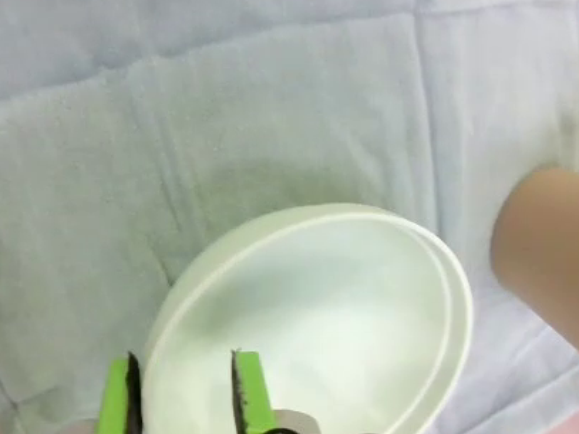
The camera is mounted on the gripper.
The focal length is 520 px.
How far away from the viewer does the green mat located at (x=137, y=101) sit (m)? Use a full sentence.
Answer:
Looking through the camera, the green mat located at (x=137, y=101) is about 0.16 m away.
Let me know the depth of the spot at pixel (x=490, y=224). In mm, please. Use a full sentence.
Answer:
Along the camera's viewing axis, the spot at pixel (x=490, y=224) is 228 mm out.
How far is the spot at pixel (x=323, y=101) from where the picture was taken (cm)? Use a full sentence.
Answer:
Seen from the camera, the spot at pixel (x=323, y=101) lies at a depth of 18 cm.
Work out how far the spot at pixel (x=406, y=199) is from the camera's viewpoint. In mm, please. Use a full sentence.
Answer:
The camera sees the spot at pixel (x=406, y=199) at a depth of 206 mm.
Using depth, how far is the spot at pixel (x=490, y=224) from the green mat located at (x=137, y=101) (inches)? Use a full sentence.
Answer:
The distance of the spot at pixel (x=490, y=224) from the green mat located at (x=137, y=101) is about 6 in.
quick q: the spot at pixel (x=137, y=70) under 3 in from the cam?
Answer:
No
